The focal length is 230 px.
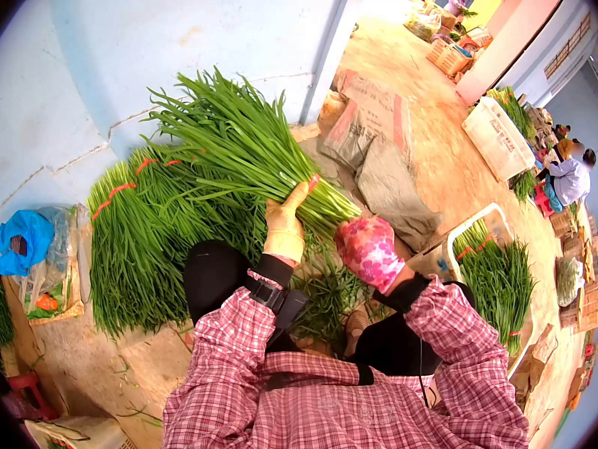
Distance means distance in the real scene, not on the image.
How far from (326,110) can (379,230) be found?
0.89 meters

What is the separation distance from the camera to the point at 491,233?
741 millimetres

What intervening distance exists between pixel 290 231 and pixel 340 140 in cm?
71.5

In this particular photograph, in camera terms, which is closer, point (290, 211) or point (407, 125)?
point (290, 211)

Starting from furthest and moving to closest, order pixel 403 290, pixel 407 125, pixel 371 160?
pixel 407 125 → pixel 371 160 → pixel 403 290

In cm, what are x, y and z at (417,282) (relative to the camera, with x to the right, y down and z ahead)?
(17.7, 8.8, 30.6)

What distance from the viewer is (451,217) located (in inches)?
41.77

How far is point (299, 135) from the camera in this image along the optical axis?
100.9cm

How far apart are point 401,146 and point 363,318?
90.9cm

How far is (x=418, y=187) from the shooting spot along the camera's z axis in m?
1.05

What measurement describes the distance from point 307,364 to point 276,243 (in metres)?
0.21

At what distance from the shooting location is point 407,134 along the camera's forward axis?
1180 mm

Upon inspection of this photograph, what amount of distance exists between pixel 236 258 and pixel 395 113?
131.5 centimetres

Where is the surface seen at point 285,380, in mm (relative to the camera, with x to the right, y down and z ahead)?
(-25, 267, 331)

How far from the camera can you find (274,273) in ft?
1.23

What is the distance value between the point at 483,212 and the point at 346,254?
2.240ft

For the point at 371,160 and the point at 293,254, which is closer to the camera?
the point at 293,254

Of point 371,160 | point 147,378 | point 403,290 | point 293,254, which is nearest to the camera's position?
point 403,290

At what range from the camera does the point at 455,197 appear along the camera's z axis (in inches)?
43.70

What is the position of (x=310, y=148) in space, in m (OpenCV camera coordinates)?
(0.051, -0.338, 0.989)

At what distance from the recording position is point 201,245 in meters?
0.41

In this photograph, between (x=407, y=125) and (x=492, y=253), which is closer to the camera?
(x=492, y=253)

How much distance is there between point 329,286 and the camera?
768mm
